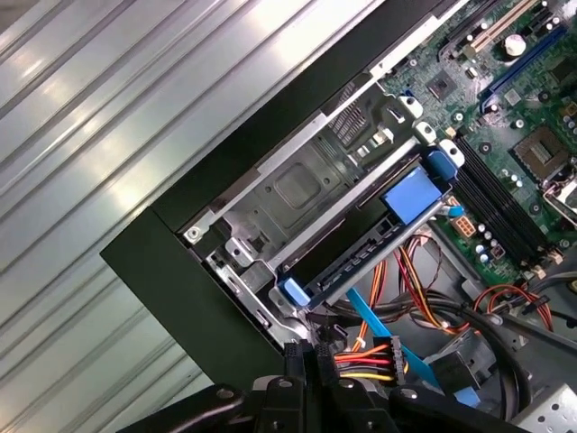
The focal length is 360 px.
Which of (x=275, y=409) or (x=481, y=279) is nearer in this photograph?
(x=275, y=409)

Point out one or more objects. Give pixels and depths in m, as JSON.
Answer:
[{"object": "disk", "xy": [361, 262], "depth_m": 0.208}]

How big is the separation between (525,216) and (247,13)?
32.9cm

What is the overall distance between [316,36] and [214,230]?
260 millimetres

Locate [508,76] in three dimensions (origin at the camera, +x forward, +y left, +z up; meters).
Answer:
(0.328, -0.204, 0.135)

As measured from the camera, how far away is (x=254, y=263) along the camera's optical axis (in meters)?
0.199

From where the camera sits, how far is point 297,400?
0.094 m

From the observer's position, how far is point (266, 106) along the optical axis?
0.577 ft

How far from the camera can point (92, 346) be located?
0.351 meters

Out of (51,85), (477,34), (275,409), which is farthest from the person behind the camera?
(51,85)

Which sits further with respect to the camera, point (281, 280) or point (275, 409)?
point (281, 280)

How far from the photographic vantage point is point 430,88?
331mm

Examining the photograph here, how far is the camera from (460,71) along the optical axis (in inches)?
13.07

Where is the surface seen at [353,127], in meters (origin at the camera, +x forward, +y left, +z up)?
(0.276, -0.051, 0.072)

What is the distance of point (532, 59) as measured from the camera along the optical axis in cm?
32.7

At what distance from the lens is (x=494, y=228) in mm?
329

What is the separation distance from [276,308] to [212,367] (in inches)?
1.74

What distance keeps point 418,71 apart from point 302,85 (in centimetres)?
20.6
